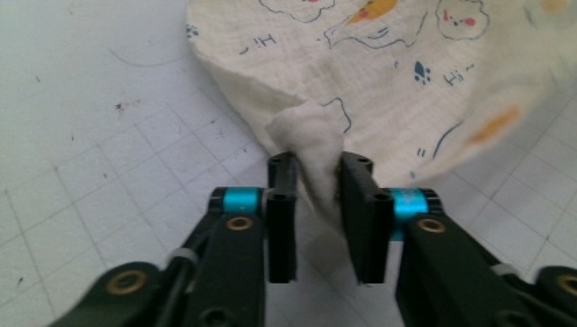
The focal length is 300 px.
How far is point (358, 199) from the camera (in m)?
0.081
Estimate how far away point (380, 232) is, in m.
0.074
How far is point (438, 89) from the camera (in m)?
0.172
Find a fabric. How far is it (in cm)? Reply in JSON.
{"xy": [427, 74], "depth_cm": 17.9}
